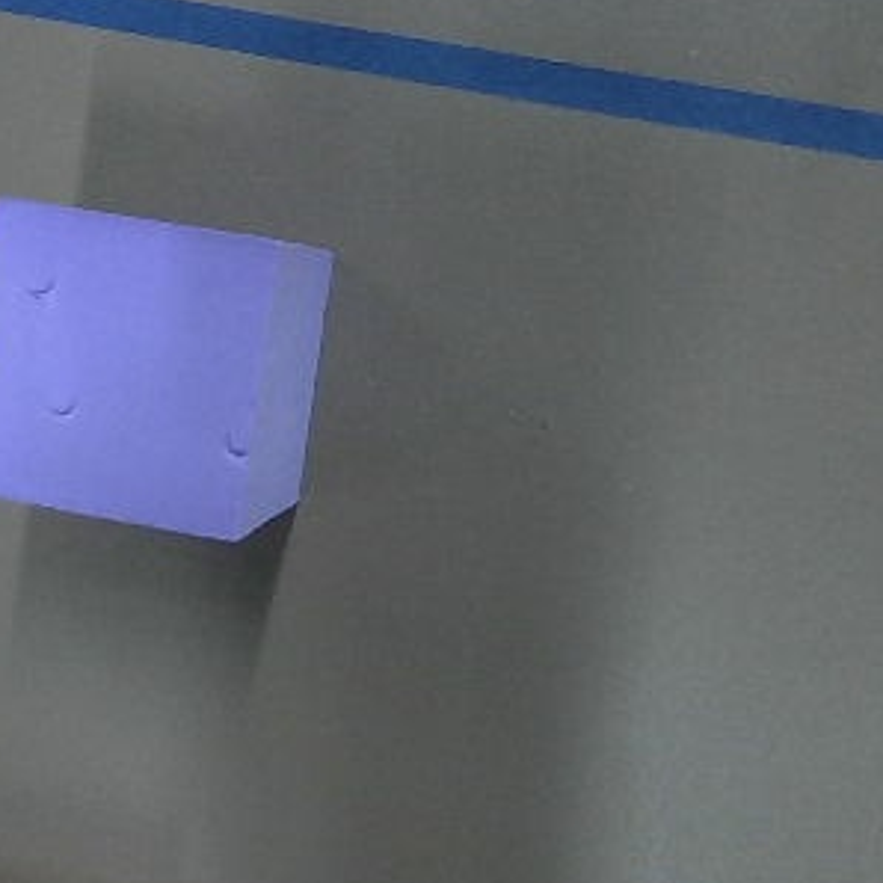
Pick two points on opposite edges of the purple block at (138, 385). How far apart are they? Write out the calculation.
Physical size ≈ 6.0 cm
Edges: (118, 519), (164, 223)
Size in the image = √((164 - 118)² + (519 - 223)²) = 300 px
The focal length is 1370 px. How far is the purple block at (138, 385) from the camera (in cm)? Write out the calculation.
Distance = focal length · physical size / size in the image = 1370 · 6.0 / 300 = 27.4 cm
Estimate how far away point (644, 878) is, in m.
0.32
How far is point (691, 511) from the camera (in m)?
0.31
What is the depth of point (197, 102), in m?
0.33
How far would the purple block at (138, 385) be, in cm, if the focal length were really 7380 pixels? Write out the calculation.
Distance = focal length · physical size / size in the image = 7380 · 6.0 / 300 = 147.6 cm
